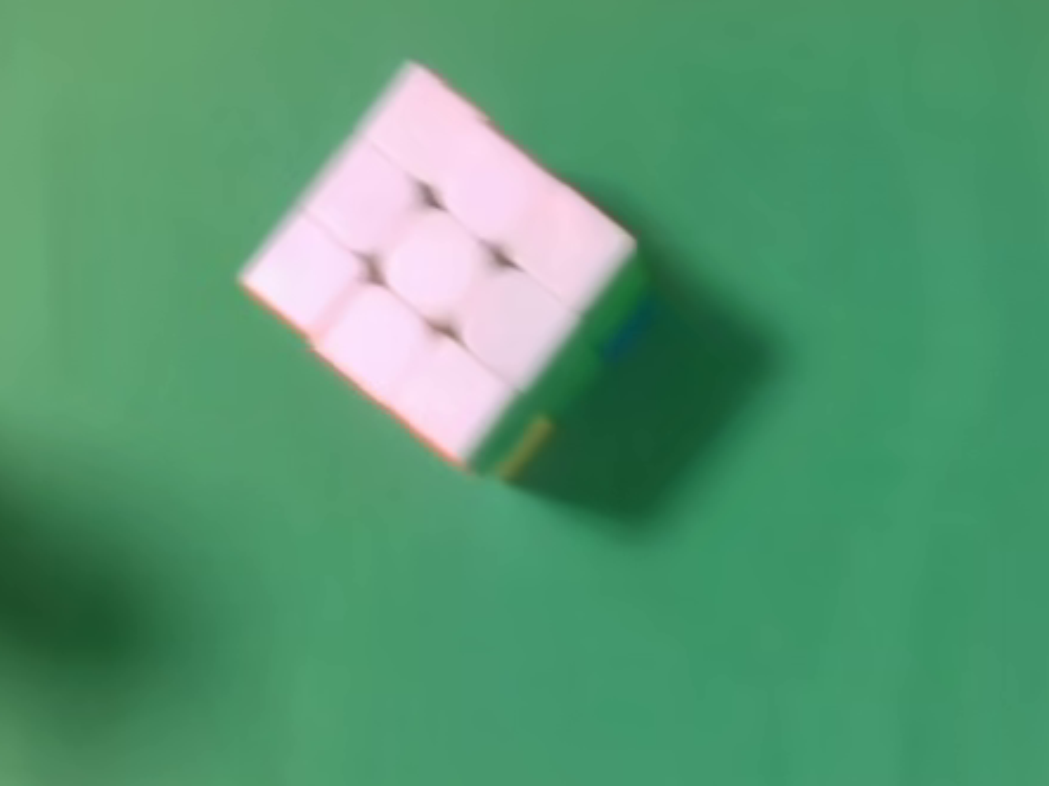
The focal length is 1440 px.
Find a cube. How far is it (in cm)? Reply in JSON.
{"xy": [441, 271], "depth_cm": 28.8}
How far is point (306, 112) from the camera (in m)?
0.351
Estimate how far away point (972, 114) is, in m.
0.343
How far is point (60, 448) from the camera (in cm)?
34.7
